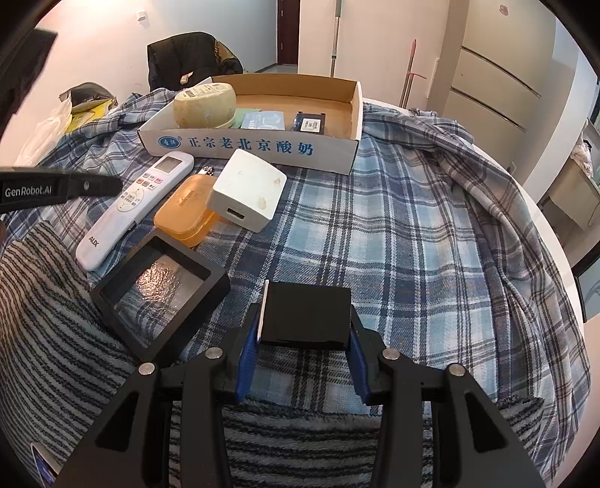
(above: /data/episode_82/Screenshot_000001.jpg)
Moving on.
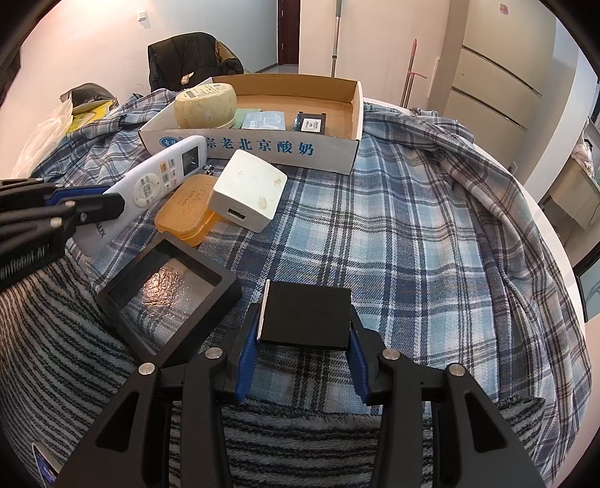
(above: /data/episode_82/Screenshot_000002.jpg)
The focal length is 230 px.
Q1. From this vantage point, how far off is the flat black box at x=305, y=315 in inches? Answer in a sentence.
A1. Seen from the camera, the flat black box at x=305, y=315 lies at a depth of 3.8 in.

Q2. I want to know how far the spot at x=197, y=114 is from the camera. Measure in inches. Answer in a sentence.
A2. The distance between the lens and the spot at x=197, y=114 is 7.4 in.

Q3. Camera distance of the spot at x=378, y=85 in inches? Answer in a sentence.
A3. In camera coordinates, the spot at x=378, y=85 has a depth of 47.0 in.

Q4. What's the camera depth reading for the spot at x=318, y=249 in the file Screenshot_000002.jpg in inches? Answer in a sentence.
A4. Seen from the camera, the spot at x=318, y=249 in the file Screenshot_000002.jpg lies at a depth of 6.1 in.

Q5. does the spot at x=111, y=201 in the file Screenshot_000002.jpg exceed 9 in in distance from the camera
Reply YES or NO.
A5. NO

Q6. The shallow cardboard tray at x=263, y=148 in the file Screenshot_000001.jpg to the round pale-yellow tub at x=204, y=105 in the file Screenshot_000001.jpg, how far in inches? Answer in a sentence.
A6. distance from the shallow cardboard tray at x=263, y=148 in the file Screenshot_000001.jpg to the round pale-yellow tub at x=204, y=105 in the file Screenshot_000001.jpg is roughly 3.2 in

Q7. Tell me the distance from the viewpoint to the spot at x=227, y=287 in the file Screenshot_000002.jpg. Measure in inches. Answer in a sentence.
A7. The range from the camera to the spot at x=227, y=287 in the file Screenshot_000002.jpg is 4.6 in.

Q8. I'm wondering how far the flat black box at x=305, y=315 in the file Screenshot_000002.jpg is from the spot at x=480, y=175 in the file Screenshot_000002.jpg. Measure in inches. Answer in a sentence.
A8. distance from the spot at x=480, y=175 in the file Screenshot_000002.jpg to the flat black box at x=305, y=315 in the file Screenshot_000002.jpg is roughly 8.7 in

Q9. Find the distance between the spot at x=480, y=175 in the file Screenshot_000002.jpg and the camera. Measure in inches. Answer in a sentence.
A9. Measured from the camera, the spot at x=480, y=175 in the file Screenshot_000002.jpg is 6.7 in away.

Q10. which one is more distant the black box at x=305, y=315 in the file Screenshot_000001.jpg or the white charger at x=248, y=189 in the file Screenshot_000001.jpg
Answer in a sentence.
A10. Of the black box at x=305, y=315 in the file Screenshot_000001.jpg and the white charger at x=248, y=189 in the file Screenshot_000001.jpg, the camera is farther from the white charger.

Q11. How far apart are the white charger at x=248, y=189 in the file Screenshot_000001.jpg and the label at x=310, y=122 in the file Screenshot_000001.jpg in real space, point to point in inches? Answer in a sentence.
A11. The estimated distance from the label at x=310, y=122 in the file Screenshot_000001.jpg to the white charger at x=248, y=189 in the file Screenshot_000001.jpg is 5.2 in.

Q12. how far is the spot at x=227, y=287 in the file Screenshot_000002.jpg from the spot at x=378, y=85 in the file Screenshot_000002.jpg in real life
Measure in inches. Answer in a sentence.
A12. The distance of the spot at x=378, y=85 in the file Screenshot_000002.jpg from the spot at x=227, y=287 in the file Screenshot_000002.jpg is about 65.5 in.

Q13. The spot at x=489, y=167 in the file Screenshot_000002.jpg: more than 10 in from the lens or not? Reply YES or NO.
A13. NO

